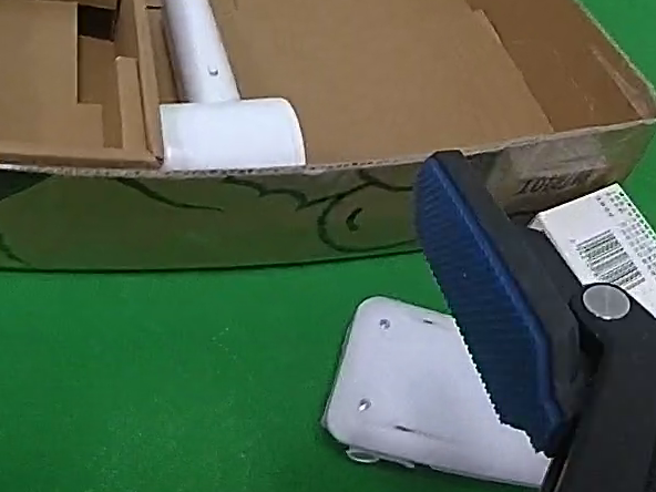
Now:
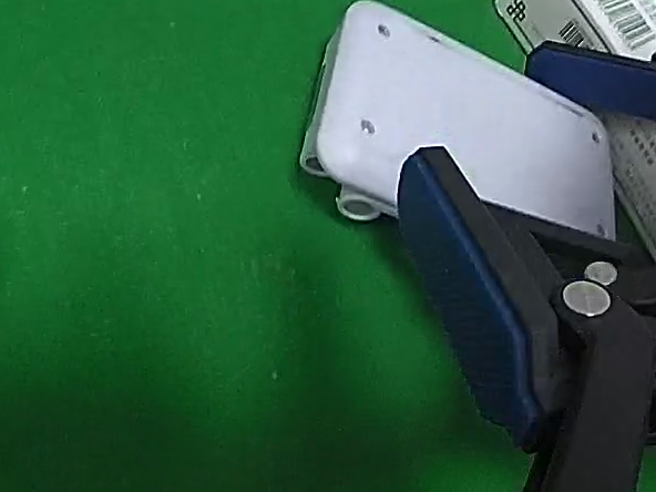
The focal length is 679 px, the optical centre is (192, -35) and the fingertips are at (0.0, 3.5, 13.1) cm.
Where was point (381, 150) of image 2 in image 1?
[376, 420]
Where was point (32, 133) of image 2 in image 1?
[113, 419]
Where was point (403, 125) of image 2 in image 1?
[395, 396]
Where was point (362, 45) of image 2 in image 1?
[366, 339]
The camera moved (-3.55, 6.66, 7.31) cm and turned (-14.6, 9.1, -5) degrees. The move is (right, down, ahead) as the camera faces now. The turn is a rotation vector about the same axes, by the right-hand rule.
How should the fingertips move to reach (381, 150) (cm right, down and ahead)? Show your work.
Match in image 1: (376, 420)
Lens distortion: too large to triangulate
Depth ≈ 18.3 cm
Right of the camera ≈ 5.4 cm
Down from the camera ≈ 5.3 cm
Offset = (right, down, depth) − fingertips = (5.4, 5.3, 18.3) − (0.0, 3.5, 13.1) = (5.4, 1.8, 5.2) cm
Between the fingers? no
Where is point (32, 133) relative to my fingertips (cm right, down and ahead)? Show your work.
Match in image 1: (113, 419)
Lens distortion: too large to triangulate
Depth ≈ 18.1 cm
Right of the camera ≈ -4.4 cm
Down from the camera ≈ 4.7 cm
Offset = (right, down, depth) − fingertips = (-4.4, 4.7, 18.1) − (0.0, 3.5, 13.1) = (-4.4, 1.2, 5.0) cm
Between the fingers? no
